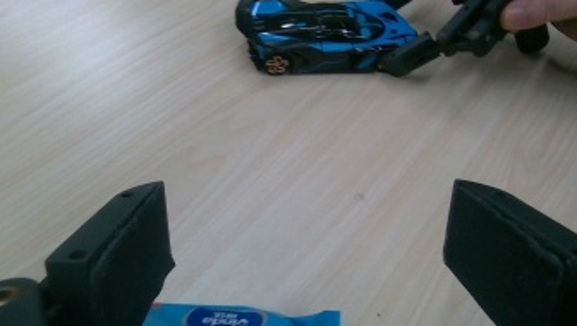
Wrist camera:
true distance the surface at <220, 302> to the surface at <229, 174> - 3.3 in
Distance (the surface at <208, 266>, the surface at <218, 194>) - 1.9 in
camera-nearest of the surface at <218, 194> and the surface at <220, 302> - the surface at <220, 302>
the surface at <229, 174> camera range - 9.7 in
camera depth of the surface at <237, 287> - 8.1 in
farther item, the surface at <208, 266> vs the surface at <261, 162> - the surface at <261, 162>
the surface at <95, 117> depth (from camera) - 10.4 in
